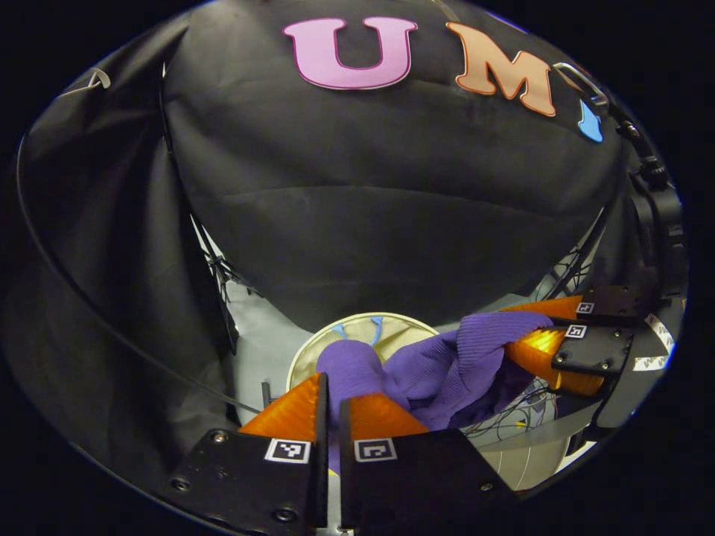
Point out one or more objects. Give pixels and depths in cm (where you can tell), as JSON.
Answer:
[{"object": "black cloth wall", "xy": [379, 223], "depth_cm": 57.2}, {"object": "laundry hamper", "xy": [312, 350]}, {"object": "pale grey floor", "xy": [264, 342], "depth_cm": 84.0}, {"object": "purple garment", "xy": [439, 365]}, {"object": "thin black cable", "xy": [83, 296]}]

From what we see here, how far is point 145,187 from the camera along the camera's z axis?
352mm

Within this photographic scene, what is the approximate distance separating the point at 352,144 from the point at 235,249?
45.3 cm

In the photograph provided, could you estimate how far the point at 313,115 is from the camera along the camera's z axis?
406mm

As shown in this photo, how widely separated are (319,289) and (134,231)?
550 millimetres

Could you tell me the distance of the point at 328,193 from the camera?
1.714ft

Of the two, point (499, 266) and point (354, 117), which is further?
point (499, 266)

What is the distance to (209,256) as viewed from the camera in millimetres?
610

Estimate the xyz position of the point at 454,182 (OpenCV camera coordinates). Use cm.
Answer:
(23.1, -22.6, 49.3)

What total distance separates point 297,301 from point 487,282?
0.641 metres

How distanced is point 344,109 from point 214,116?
0.307 m

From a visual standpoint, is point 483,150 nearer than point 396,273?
Yes

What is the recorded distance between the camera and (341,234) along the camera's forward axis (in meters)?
0.592

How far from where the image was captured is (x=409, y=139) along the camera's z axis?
0.437 m

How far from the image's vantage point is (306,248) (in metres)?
0.622

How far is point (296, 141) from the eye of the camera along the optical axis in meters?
0.441

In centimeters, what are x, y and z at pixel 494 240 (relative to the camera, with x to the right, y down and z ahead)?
(39.8, -8.9, 60.3)

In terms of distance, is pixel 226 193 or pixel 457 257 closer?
pixel 226 193
